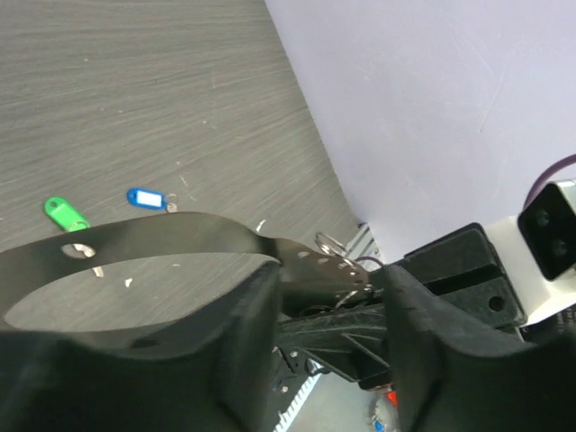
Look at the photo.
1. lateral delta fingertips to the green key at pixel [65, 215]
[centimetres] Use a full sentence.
Compared with the fingertips, the green key at pixel [65, 215] sits off to the side by 27.3 centimetres to the left.
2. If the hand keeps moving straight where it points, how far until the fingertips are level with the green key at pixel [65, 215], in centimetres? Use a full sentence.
In the pointing direction, the distance still to close between the jaws and the green key at pixel [65, 215] is 17.1 centimetres.
